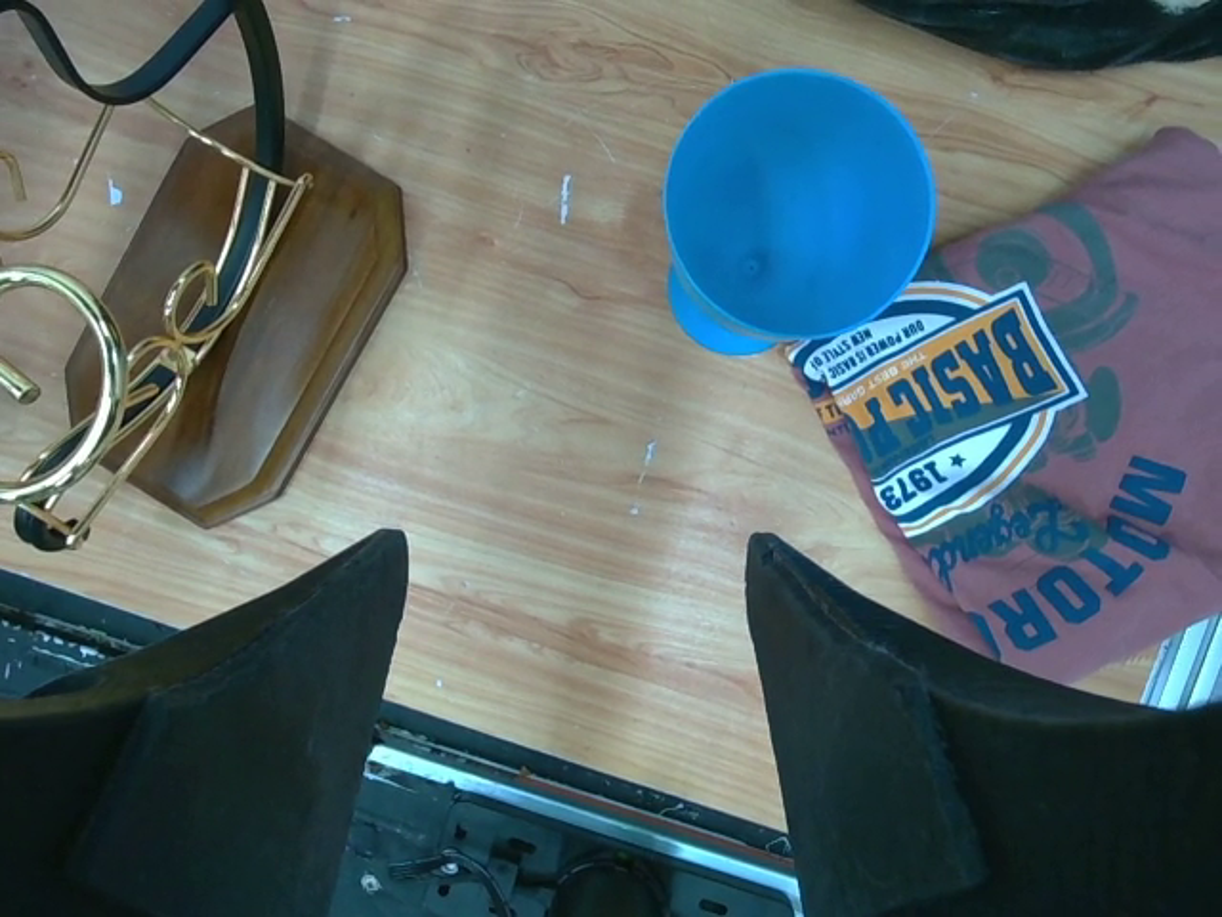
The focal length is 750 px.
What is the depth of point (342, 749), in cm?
11.3
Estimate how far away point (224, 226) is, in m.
0.385
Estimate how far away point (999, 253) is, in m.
0.356
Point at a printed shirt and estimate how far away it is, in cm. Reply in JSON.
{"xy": [1032, 459], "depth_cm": 35.9}
